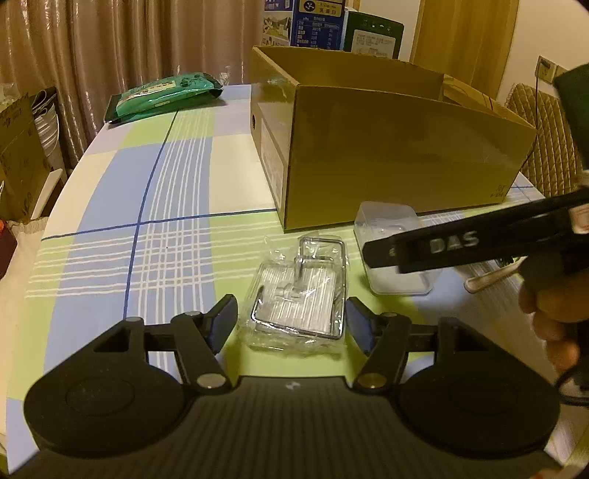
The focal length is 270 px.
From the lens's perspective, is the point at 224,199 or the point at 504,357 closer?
the point at 504,357

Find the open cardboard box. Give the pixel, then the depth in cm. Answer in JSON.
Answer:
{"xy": [387, 155], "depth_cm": 20.5}

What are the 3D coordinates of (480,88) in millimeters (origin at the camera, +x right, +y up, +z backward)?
(691, 536, -728)

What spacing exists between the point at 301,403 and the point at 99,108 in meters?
1.558

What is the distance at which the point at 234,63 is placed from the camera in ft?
3.847

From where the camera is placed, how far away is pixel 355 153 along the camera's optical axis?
0.197 metres

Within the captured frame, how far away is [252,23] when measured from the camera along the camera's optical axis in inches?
40.81

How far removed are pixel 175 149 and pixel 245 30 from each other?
114.5 centimetres

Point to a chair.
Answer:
(545, 140)

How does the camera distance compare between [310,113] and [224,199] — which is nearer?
[310,113]

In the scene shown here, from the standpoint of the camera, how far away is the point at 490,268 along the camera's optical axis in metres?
0.228

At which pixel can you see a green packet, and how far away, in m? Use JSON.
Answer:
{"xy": [162, 96], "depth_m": 0.398}

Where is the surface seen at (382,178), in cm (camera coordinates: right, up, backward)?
(7.6, 4.7, -22.3)

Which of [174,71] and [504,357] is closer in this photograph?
[504,357]

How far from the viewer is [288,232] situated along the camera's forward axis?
24.3cm

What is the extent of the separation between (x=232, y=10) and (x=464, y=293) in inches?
55.90

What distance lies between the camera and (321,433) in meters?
0.044

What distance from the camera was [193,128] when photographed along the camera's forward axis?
380 mm

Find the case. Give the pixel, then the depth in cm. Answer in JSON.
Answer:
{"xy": [390, 221], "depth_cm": 22.7}

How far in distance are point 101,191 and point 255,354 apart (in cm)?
25.5

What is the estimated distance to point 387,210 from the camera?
234 mm

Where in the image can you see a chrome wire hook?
(300, 299)
